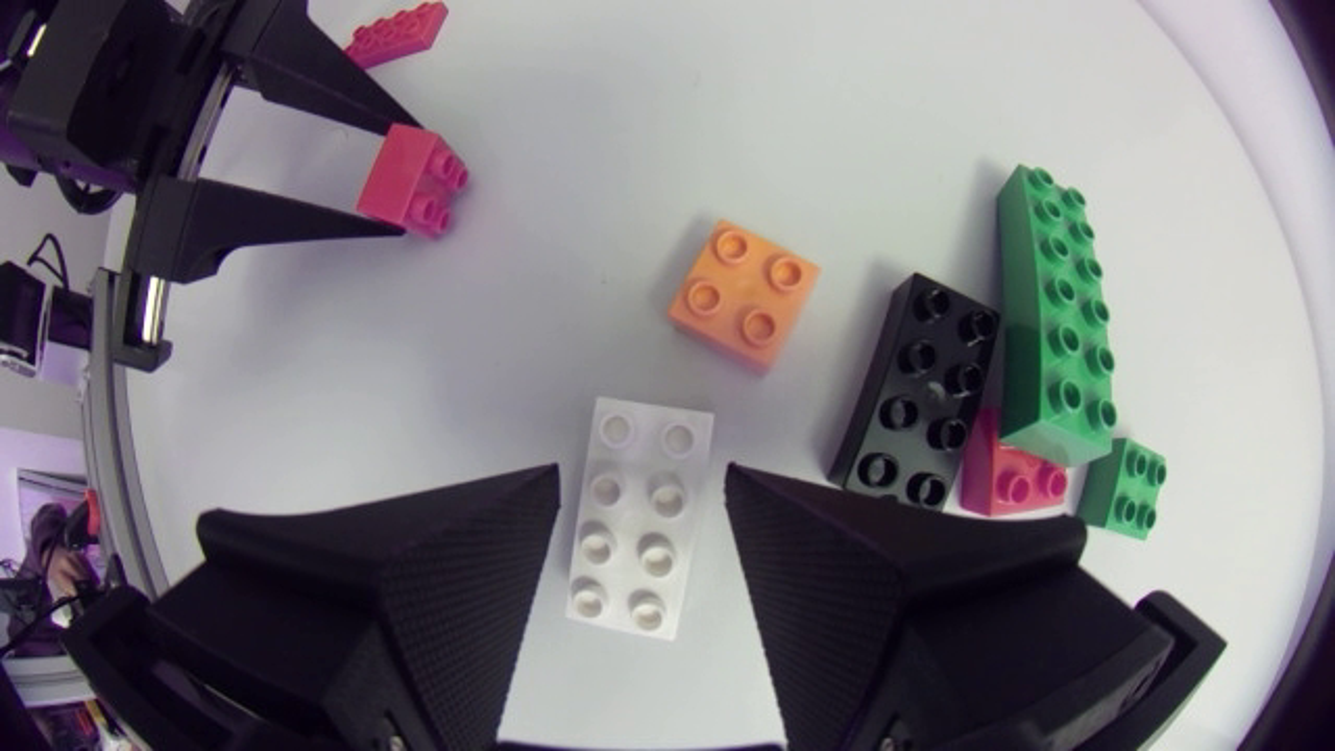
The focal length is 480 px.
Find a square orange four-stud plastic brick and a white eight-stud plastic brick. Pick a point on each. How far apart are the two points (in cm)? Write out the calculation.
Square orange four-stud plastic brick: pixel (745, 293), depth ~ 12.2 cm
White eight-stud plastic brick: pixel (635, 518), depth ~ 13.8 cm
Offset across the image ~ 7.2 cm
Depth offset = 13.8 - 12.2 = 1.6 cm
Total distance = sqrt(offset across the image**2 + depth offset**2) = sqrt(7.2**2 + 1.6**2) = 7.4 cm
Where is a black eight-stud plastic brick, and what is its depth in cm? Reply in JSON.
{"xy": [916, 386], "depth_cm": 11.2}
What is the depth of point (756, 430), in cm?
13.5
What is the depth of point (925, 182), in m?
0.139
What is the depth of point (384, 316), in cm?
16.2
